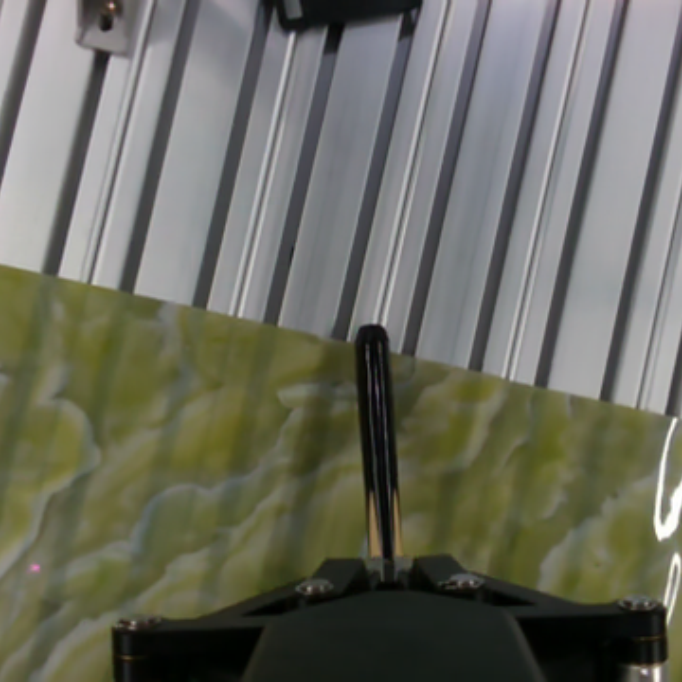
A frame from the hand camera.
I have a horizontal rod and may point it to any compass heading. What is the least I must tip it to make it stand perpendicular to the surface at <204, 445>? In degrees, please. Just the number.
89
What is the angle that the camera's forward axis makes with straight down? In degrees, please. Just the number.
3
